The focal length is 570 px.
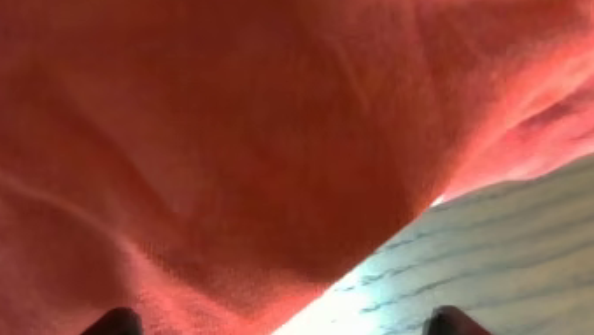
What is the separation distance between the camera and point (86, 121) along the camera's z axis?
0.355 feet

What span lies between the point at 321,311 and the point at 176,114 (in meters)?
0.075

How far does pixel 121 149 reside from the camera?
0.105 meters

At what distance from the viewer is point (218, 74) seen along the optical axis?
0.104m

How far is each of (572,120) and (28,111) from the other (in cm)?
12.0

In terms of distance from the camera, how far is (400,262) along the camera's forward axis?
0.154 metres

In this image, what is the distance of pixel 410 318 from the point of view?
161 mm

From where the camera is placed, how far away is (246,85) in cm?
10.2

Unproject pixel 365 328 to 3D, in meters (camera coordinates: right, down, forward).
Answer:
(0.019, 0.044, 0.159)

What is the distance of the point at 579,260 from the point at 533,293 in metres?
0.016

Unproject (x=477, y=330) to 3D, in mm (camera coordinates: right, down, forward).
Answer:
(26, 24, 84)

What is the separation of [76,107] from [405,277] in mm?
95

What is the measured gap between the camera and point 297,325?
154mm

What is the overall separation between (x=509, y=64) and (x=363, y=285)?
2.99 inches

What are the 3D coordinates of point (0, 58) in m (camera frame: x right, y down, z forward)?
(-0.060, -0.022, 0.112)

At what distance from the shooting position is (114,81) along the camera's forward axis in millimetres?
109

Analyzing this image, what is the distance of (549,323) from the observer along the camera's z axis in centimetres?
17.2
